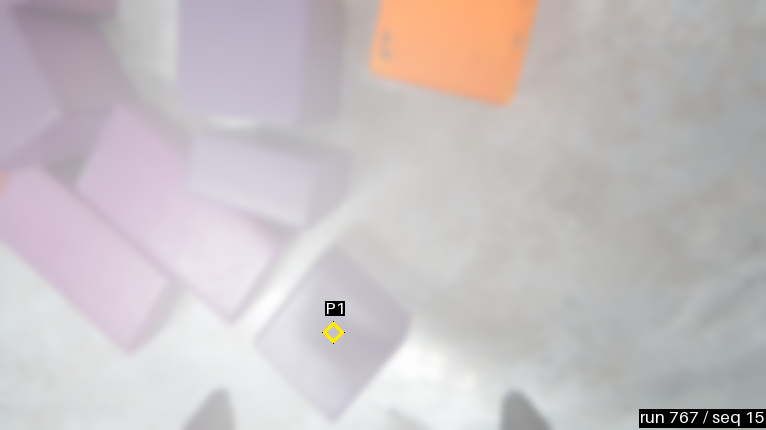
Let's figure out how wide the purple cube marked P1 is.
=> Approximately 0.032 metres.
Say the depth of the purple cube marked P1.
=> Estimated at 0.110 metres.
